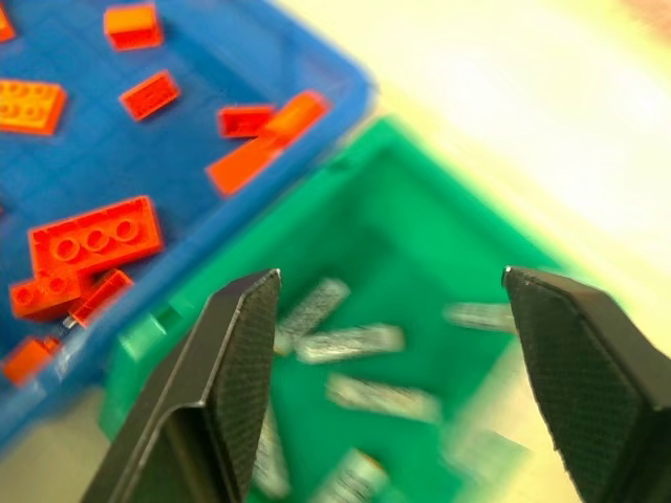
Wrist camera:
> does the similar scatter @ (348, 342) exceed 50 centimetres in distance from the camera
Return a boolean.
False
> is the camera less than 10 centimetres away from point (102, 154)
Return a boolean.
False
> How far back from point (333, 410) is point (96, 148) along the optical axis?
4.0 centimetres.
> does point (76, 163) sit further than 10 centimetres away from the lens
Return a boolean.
True
